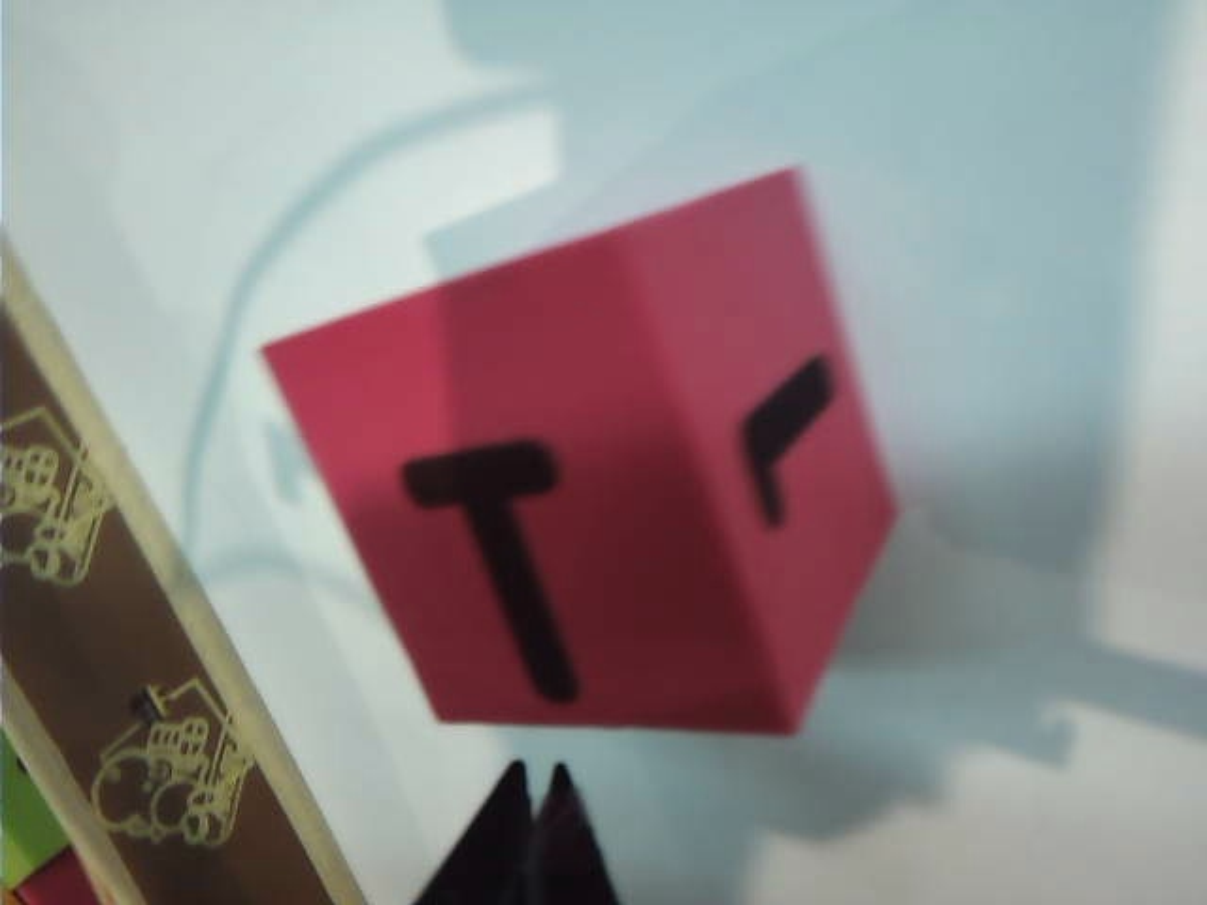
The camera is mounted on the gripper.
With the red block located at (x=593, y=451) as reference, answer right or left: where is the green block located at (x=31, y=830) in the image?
Left
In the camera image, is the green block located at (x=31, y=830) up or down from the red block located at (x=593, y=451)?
Down
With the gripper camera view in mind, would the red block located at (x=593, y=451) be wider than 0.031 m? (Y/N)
Y
